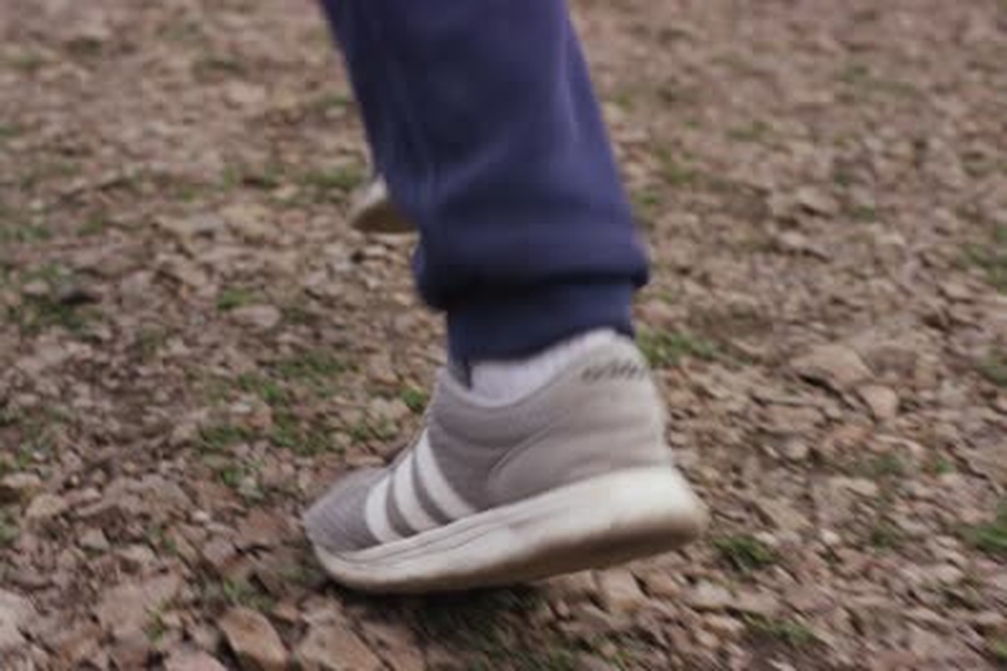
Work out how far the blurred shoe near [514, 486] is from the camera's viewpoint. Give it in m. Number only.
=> 1.53
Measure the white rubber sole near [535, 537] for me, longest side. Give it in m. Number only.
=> 0.26
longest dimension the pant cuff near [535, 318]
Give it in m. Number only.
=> 0.13
